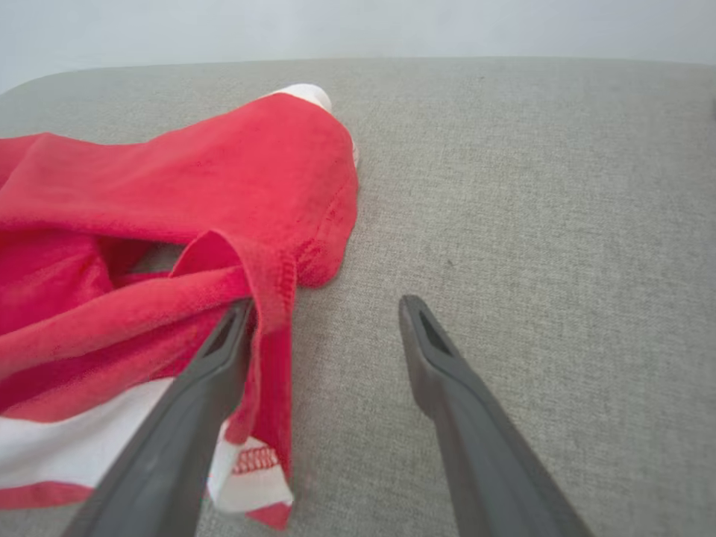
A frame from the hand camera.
Input: Tell which is farther away: the spot at (694, 421) or the garment near (86, 223).
Output: the garment near (86, 223)
Input: How far back from the lens is the spot at (544, 300)?
Output: around 0.138 m
Input: How far does the camera sit from the spot at (469, 440)?
Output: around 0.067 m
Input: Determine whether the spot at (476, 211) is located at a distance greater than 0.37 m from the camera. Write 1 for yes and 0 for no.
Output: 0
Input: the spot at (564, 39) or the spot at (523, 344) nearer to camera
Output: the spot at (523, 344)
Input: How far off is the garment near (86, 223) from the spot at (564, 39)?
Output: around 0.464 m
Input: Can you estimate how far the spot at (694, 421) is from the spot at (684, 510)?
Output: around 0.027 m
